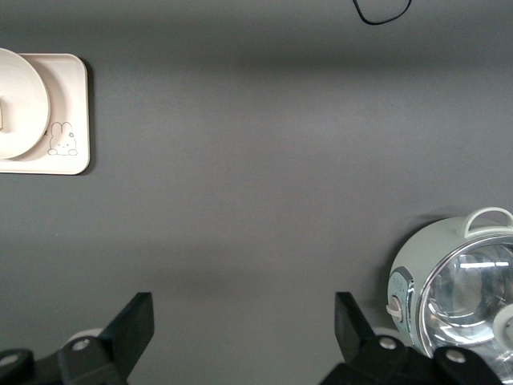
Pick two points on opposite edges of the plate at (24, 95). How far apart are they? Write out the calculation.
Real size ≈ 17.1 cm
Edge pixels: (24, 60), (24, 152)
Size in the image = 152 − 60 = 92 px
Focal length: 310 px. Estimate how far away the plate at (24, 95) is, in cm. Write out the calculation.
Depth = focal length × real size / size in the image = 310 × 17.1 / 92 = 57.6 cm
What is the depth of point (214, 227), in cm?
58.9
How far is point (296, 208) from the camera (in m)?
0.574
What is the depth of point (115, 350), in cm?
11.5
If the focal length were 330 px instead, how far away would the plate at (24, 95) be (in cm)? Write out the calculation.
Depth = focal length × real size / size in the image = 330 × 17.1 / 92 = 61.3 cm
